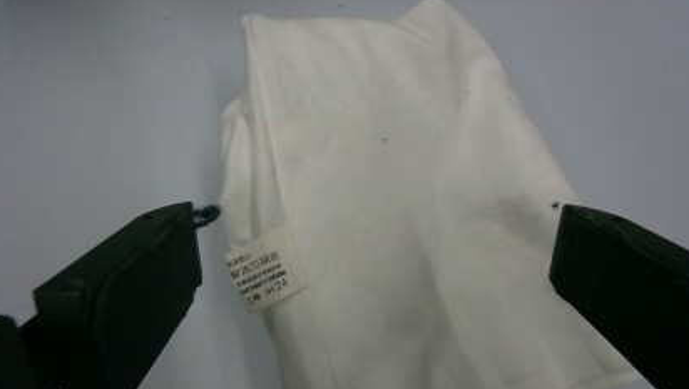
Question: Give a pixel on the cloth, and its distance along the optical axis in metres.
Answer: <390, 186>, 0.137 meters

